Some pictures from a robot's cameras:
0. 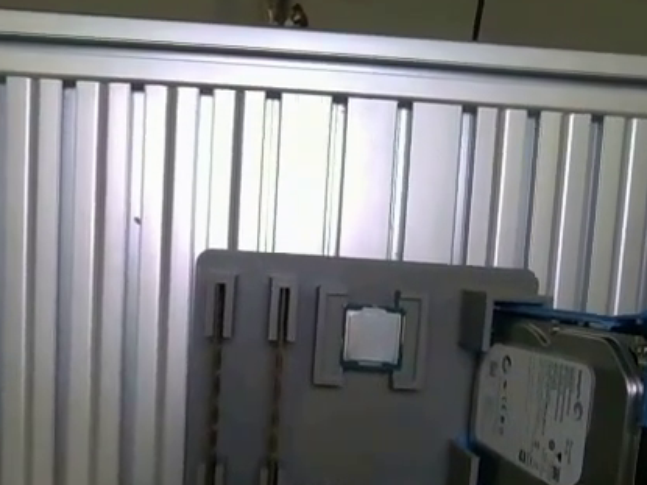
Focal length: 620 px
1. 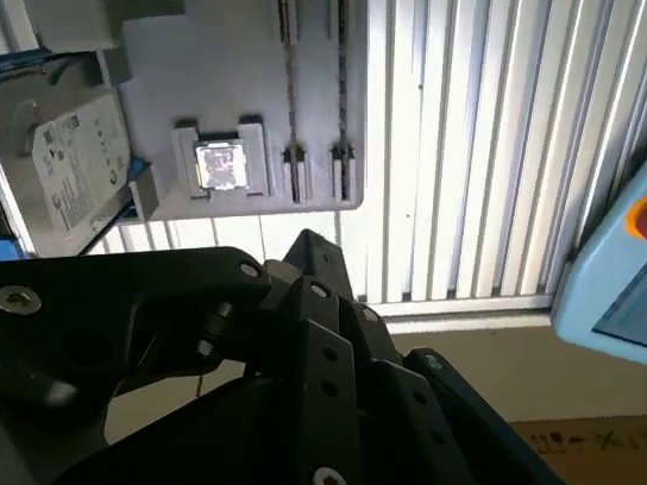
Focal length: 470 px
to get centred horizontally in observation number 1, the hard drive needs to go right.
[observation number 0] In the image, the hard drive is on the right.
